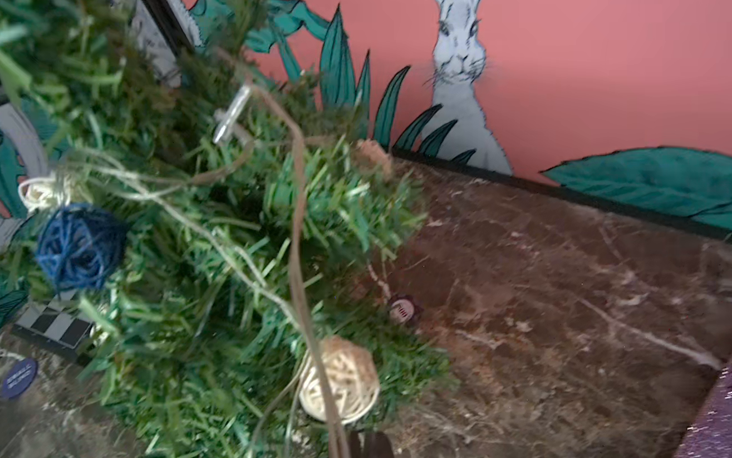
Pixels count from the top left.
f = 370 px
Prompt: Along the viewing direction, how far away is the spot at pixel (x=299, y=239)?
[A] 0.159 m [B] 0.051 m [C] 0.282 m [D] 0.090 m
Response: [A]

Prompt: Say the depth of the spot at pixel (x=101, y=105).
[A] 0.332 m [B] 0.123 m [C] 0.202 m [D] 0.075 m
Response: [B]

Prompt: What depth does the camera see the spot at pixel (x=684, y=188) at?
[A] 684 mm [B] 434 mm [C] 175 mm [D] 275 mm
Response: [B]

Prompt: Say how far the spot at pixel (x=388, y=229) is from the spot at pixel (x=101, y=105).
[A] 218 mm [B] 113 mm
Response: [B]

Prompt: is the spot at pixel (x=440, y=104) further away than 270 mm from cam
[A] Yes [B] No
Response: [A]

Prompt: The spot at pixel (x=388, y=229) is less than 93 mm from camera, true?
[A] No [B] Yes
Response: [A]

